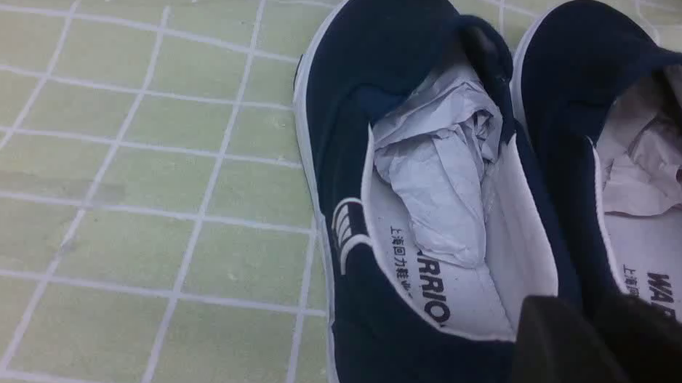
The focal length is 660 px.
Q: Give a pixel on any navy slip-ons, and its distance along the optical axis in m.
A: column 413, row 132, 0.252 m
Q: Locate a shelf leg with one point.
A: The camera can't see the shelf leg from here.
